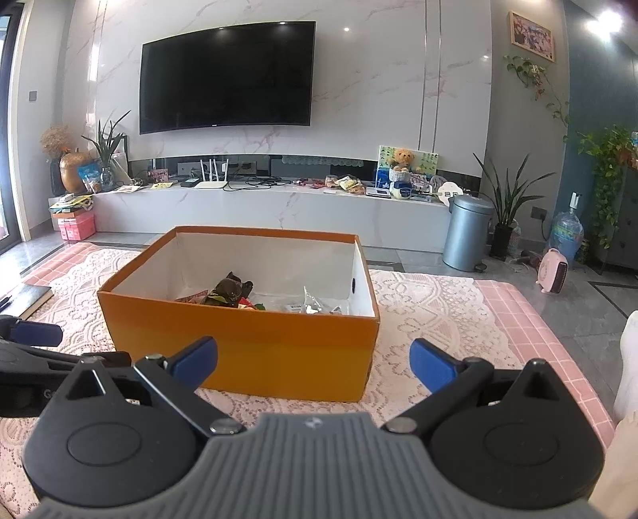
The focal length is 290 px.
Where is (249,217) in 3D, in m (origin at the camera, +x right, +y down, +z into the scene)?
(-0.396, -0.308, 1.750)

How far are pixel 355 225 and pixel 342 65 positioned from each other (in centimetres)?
101.4

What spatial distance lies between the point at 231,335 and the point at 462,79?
6.719 feet

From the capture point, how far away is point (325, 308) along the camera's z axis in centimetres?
46.1

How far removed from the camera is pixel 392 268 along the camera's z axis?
5.054ft

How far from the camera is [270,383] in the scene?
0.292m

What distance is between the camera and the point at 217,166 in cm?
182.2

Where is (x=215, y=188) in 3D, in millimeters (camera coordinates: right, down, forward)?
(-603, -482, 1678)

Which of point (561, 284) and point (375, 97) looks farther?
point (375, 97)

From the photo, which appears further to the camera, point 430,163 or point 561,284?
point 430,163

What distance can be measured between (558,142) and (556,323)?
4.776 ft

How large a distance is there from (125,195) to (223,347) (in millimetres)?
1962

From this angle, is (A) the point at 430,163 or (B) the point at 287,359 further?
(A) the point at 430,163

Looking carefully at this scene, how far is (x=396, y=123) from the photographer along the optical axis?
1673 mm

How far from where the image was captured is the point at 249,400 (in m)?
0.299

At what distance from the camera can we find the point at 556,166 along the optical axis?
163.1cm

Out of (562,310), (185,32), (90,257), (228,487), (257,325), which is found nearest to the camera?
(228,487)

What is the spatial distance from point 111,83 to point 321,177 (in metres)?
1.827

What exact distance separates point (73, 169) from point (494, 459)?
2.594 metres

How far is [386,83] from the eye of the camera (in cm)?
155.3

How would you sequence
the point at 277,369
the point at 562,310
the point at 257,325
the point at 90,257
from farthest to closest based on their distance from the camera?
1. the point at 562,310
2. the point at 90,257
3. the point at 277,369
4. the point at 257,325

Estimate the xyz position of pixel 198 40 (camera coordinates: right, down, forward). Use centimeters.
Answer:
(-74.3, -144.8, 136.8)

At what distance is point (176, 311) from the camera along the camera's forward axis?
0.839ft
